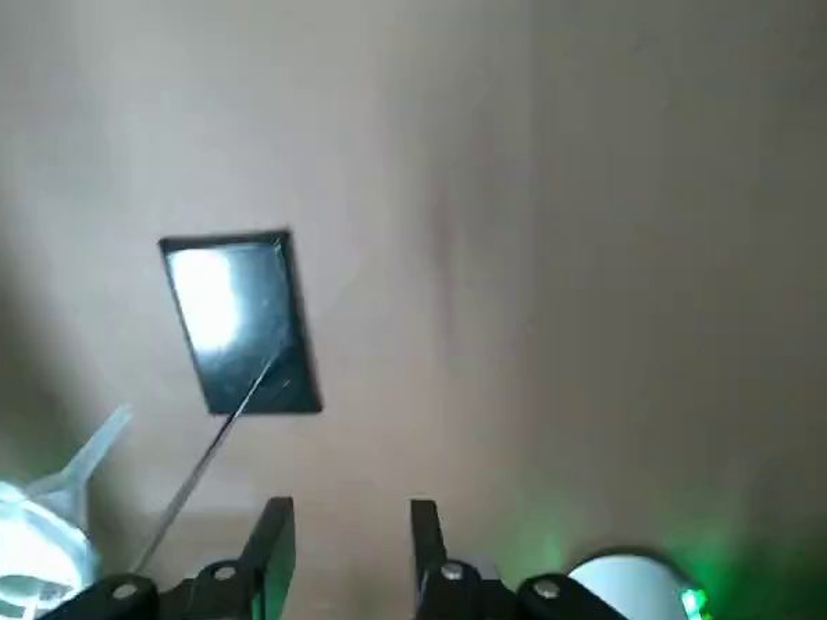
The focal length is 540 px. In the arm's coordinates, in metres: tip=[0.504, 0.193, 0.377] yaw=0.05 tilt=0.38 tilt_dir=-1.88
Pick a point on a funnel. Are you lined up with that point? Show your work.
Funnel: at (11, 541)
Spot straight below the gripper: (432, 208)
Offset right in the picture ≈ -0.168 m
Offset up in the picture ≈ -0.072 m
Picture right, in the arm's axes = (cos(yaw), sin(yaw)) = (cos(0.05), sin(0.05)) = (0.999, 0.050)
Picture up, in the arm's axes = (-sin(yaw), cos(yaw)) = (-0.050, 0.999)
Move = offset right · picture right + offset up · picture up = -0.168 · (0.999, 0.050) + (-0.072) · (-0.050, 0.999) = (-0.164, -0.080) m
Goal = tip + move = (0.504, 0.193) + (-0.164, -0.080) = (0.340, 0.113) m
Distance to move = √((-0.164)² + (-0.080)²) = 0.182 m
Lined up (within 0.02 m)? 0.182 ≥ 0.02, so no
